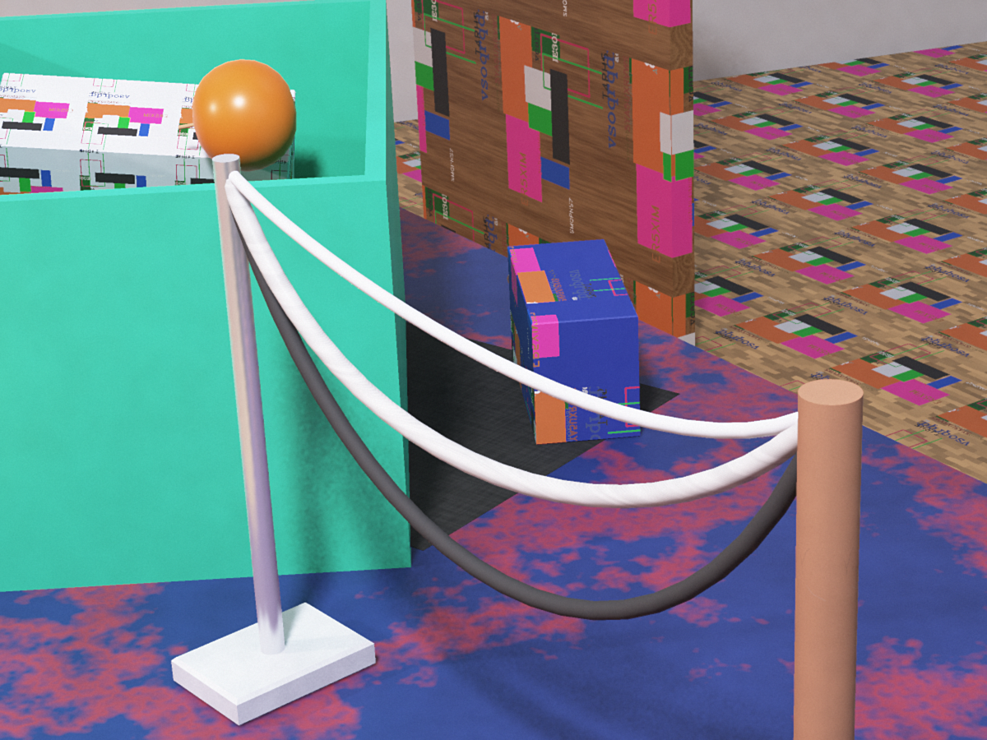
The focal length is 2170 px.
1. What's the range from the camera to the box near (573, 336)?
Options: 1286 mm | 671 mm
1286 mm
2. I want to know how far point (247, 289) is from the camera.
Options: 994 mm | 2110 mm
994 mm
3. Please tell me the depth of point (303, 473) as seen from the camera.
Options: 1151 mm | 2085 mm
1151 mm
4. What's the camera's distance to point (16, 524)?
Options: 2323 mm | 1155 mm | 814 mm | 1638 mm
1155 mm
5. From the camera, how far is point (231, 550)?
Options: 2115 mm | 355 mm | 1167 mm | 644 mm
1167 mm
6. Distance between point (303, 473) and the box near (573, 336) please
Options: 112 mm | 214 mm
214 mm
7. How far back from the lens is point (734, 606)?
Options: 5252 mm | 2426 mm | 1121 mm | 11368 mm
1121 mm
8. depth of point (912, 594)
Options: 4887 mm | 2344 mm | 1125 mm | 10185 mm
1125 mm
